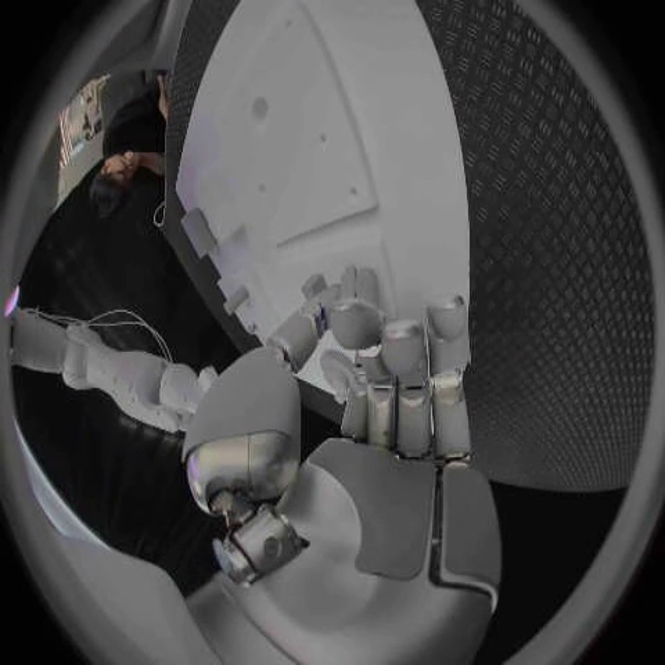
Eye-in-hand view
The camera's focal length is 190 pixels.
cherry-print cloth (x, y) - not in this picture
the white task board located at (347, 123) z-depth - 7.4 centimetres
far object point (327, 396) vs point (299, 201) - point (327, 396)
